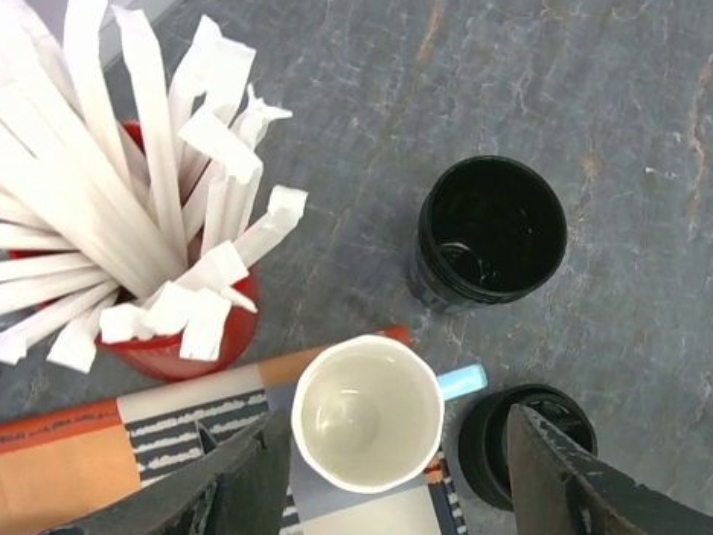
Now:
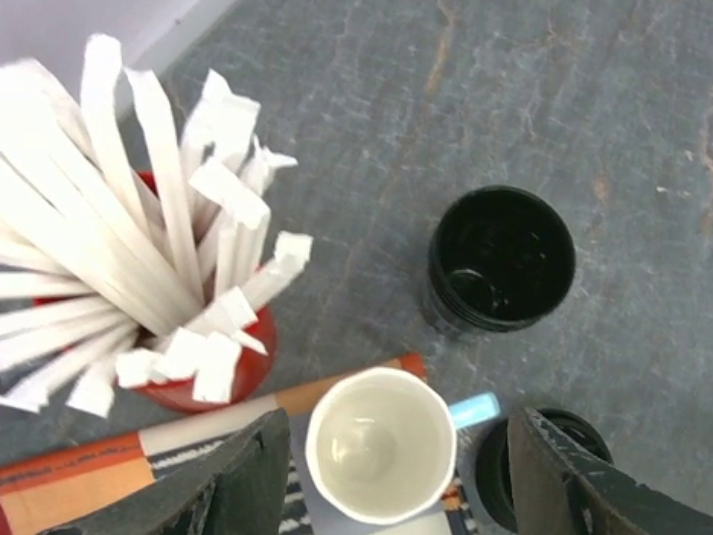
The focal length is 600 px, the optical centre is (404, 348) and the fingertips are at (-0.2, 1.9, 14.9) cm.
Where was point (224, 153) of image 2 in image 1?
[216, 103]
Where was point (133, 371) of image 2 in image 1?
[118, 325]
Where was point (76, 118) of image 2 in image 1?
[58, 60]
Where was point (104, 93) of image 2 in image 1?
[88, 36]
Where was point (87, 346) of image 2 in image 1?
[66, 303]
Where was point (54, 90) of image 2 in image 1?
[34, 28]
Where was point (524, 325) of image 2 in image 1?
[513, 298]
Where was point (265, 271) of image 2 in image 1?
[257, 226]
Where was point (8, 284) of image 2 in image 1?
out of view
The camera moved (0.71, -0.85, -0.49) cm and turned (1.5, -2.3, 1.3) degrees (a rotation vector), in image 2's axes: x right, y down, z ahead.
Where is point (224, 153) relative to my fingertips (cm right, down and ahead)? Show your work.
Same point in image 1: (216, 103)
Lens distortion: small
Without the rotation = (216, 103) rotated by (-1.5, 2.3, -1.3) degrees = (239, 128)
Shift in y = 128 − 153 = -25 px
Pixels from centre = 128 − 348 = -220 px
Depth = (focal length × move down − pixels from centre × move ahead) ÷ shift = (600 × (-0.85) − (-220) × (-0.49)) ÷ (-25) = (-510 − 107.8) ÷ (-25) = -617.8 ÷ (-25) = 24.7 cm
Right of the camera = (x − centre x) × depth ÷ focal length = (224 − 404) × 24.7 ÷ 600 = -7.4 cm
Down from the camera = (y − centre y) × depth ÷ focal length = (153 − 348) × 24.7 ÷ 600 = -8.0 cm
Offset = (right, down, depth) − fingertips = (-7.4, -8.0, 24.7) − (-0.2, 1.9, 14.9) = (-7.2, -9.9, 9.8) cm
Between the fingers? no
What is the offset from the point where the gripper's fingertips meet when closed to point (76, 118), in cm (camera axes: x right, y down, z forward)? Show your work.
Same point in image 1: (58, 60)
Lens distortion: small
Without the rotation = (58, 60) rotated by (-1.5, 2.3, -1.3) degrees = (87, 92)
Shift in y = 92 − 118 = -26 px
Pixels from centre = 92 − 348 = -256 px
Depth = (focal length × move down − pixels from centre × move ahead) ÷ shift = (600 × (-0.85) − (-256) × (-0.49)) ÷ (-26) = (-510 − 125.44) ÷ (-26) = -635.44 ÷ (-26) = 24.4 cm
Right of the camera ≈ -13.5 cm
Down from the camera ≈ -9.5 cm
Offset = (right, down, depth) − fingertips = (-13.5, -9.5, 24.4) − (-0.2, 1.9, 14.9) = (-13.3, -11.4, 9.5) cm
Between the fingers? no
